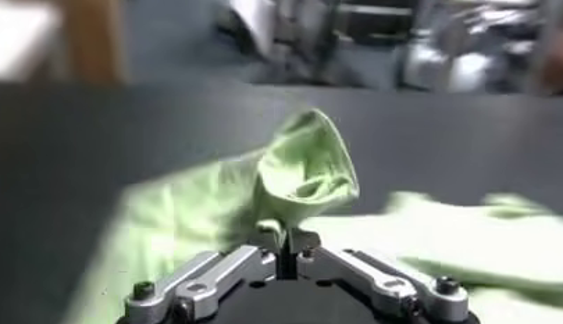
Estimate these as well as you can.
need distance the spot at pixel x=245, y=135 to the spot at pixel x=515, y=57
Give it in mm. Best guess: 3176 millimeters.
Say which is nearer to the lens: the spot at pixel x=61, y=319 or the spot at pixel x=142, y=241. The spot at pixel x=61, y=319 is closest.
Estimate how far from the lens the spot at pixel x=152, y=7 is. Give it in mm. Estimated at 4372 millimeters.
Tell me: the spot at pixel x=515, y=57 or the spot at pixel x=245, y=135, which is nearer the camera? The spot at pixel x=245, y=135, it seems.
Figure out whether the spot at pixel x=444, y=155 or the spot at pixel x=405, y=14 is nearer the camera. Going with the spot at pixel x=444, y=155.
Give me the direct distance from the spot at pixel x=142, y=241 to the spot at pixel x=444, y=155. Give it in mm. Looks like 355 millimeters.
